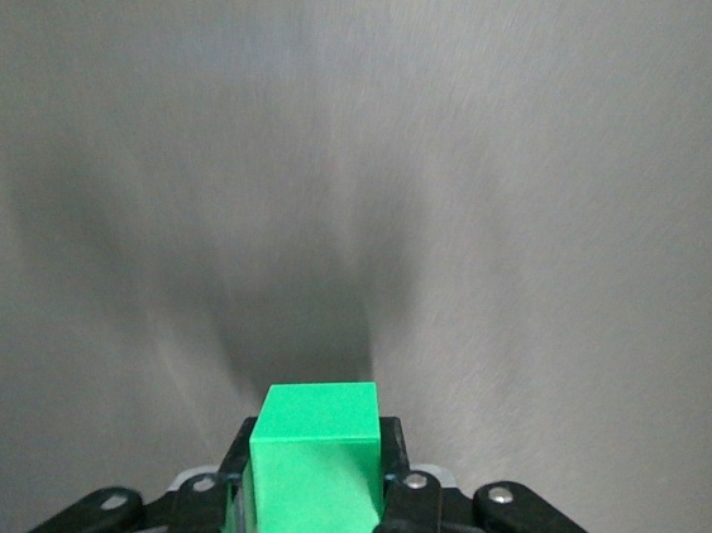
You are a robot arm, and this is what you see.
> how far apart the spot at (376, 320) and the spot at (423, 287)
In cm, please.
2.0 cm
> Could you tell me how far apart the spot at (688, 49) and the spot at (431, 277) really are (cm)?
10.9 cm
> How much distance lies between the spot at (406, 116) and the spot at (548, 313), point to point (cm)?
8.4 cm
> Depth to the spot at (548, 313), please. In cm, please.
17.2 cm
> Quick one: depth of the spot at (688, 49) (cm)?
15.8 cm
